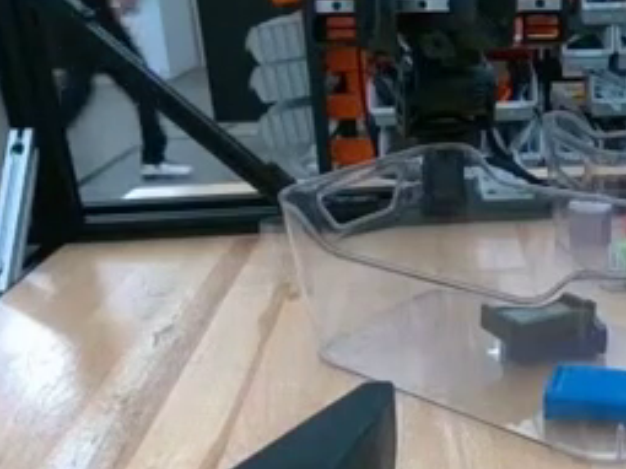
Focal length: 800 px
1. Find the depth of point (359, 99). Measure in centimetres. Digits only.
272.0
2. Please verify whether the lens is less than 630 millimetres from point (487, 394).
yes
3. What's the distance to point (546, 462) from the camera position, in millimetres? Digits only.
369
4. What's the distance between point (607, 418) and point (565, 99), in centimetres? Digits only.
205.1
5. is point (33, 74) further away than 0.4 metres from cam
yes
